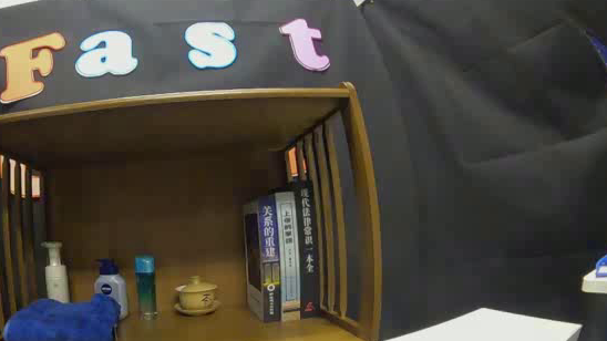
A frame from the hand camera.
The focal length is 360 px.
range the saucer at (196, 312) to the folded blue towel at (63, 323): 29.8 cm
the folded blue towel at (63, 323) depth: 38.9 cm
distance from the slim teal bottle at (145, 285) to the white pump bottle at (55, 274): 18.9 cm
